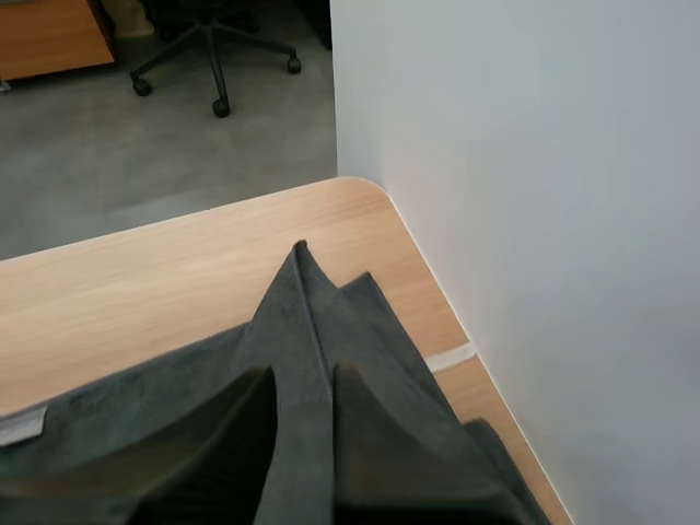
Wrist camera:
1. Quick one: how much further out is point (111, 107) than point (217, 308)? Report lengths in centimeters.
123 centimeters.
2. Tell me the distance between point (256, 125) and point (111, 107). Report lengths in centimeters.
58 centimeters.
3. Say the depth of point (220, 28). Report lengths in centimeters.
142 centimeters.
4. Compare the depth of point (8, 135) and point (78, 70); which is closer to the camera?
Point (8, 135).
